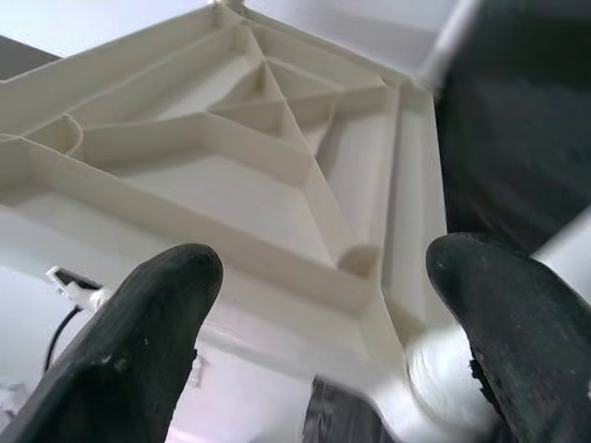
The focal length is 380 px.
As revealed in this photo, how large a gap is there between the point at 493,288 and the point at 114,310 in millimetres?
71

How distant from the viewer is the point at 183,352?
7.8 cm

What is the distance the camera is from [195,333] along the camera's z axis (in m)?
0.09

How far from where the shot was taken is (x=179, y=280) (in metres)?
0.08

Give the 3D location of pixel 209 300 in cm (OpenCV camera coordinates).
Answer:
(-2.2, 2.2, 9.6)

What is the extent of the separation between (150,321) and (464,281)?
6.6 centimetres

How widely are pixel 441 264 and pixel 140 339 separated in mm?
69

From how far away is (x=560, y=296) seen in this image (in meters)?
0.06

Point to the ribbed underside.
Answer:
(259, 138)

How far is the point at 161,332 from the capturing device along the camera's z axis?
0.07 m

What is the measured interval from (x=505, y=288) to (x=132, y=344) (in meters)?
0.07

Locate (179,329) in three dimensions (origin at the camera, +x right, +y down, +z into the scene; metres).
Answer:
(-0.024, 0.023, 0.076)

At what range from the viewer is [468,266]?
8.2cm

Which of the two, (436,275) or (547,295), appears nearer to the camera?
(547,295)

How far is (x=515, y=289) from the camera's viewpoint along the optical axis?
68 millimetres

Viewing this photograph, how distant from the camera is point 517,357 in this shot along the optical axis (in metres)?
0.07

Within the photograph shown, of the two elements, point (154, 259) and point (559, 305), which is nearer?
point (559, 305)
